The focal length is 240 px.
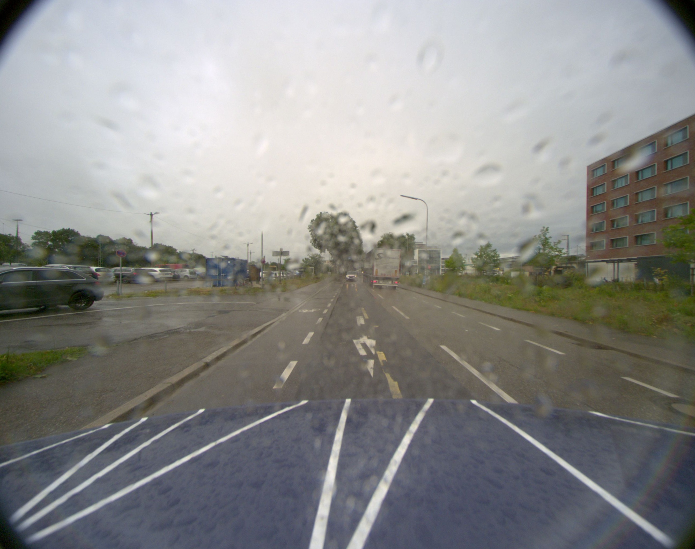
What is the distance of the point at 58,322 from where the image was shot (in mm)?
7080

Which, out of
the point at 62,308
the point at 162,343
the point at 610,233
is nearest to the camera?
the point at 162,343

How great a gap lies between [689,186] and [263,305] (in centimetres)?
4882

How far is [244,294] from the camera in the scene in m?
16.8

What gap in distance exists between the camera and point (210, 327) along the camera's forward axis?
23.6ft

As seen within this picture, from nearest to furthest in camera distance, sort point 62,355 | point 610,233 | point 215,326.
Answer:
point 62,355, point 215,326, point 610,233

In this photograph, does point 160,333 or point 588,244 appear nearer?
point 160,333

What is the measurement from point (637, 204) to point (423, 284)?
35935mm

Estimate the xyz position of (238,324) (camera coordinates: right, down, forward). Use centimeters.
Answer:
(-352, 151, 777)

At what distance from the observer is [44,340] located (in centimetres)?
547

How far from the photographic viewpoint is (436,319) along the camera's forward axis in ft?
28.9

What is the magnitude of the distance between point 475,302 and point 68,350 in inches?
635

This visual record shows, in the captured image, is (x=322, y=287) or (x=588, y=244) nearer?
(x=322, y=287)

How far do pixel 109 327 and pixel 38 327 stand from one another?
5.29 ft

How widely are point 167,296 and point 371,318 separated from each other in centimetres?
1262

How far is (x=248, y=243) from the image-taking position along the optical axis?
60144 millimetres

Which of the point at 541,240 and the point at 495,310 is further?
the point at 541,240

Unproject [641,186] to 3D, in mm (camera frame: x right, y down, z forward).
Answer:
(40259, -12411, 33615)

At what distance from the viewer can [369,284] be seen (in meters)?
27.7

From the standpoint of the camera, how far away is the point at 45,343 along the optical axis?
208 inches

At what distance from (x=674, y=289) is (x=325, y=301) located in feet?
57.9

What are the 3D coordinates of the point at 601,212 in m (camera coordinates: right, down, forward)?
(40.58, -10.44, 39.29)

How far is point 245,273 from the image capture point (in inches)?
815
